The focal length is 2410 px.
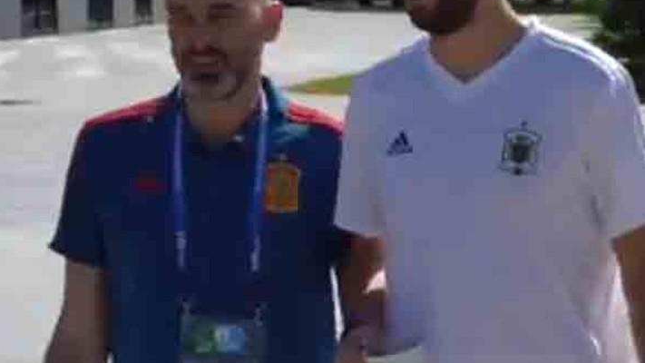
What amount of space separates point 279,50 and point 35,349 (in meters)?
33.8

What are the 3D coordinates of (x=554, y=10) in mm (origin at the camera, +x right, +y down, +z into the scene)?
(6656, -4902, 69116)

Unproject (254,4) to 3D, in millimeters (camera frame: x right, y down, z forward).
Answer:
(-123, -321, 4352)

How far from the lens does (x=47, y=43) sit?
47703 millimetres

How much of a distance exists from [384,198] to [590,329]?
16.2 inches

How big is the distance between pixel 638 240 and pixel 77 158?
3.66ft

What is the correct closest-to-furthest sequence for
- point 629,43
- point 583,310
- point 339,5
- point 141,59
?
point 583,310, point 629,43, point 141,59, point 339,5

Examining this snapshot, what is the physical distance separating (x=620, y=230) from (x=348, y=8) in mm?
70390

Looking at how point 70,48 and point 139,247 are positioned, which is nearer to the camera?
point 139,247

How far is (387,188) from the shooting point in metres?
4.08

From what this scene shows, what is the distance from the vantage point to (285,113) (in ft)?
14.7

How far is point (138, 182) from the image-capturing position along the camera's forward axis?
14.5 feet

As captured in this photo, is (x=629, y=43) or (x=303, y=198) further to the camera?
(x=629, y=43)

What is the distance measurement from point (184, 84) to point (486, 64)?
61 cm

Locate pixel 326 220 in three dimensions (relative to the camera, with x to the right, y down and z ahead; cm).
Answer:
(1, 7, 441)

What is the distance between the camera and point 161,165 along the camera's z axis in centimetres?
442

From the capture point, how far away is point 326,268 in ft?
14.6

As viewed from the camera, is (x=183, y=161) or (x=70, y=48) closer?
(x=183, y=161)

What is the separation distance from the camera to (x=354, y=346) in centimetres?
409

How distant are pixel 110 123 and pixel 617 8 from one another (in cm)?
3057

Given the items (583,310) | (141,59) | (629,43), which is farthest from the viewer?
(141,59)

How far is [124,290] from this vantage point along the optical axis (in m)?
4.47

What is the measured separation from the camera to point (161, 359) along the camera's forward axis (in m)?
4.40
